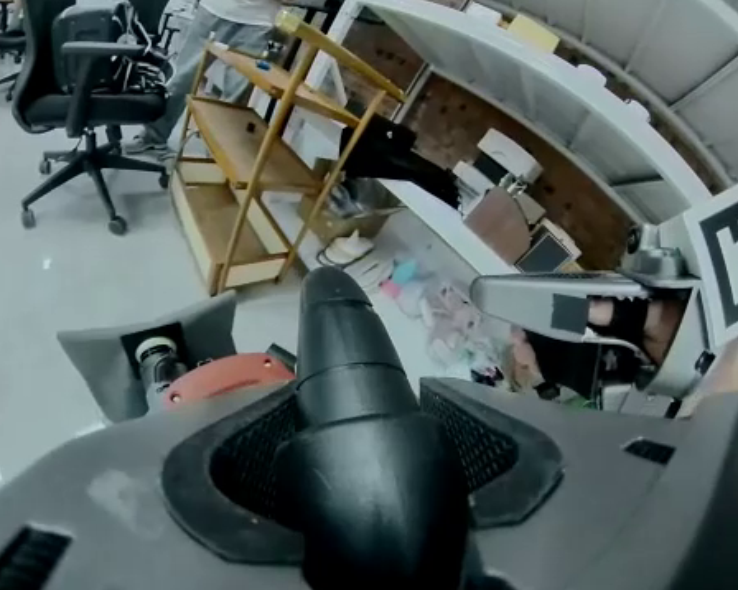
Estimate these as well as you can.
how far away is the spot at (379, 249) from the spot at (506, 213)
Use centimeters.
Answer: about 60 centimeters
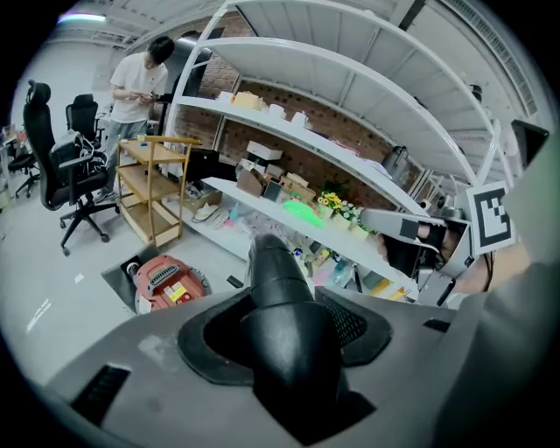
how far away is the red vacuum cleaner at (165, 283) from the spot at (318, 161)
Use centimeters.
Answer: about 131 centimeters
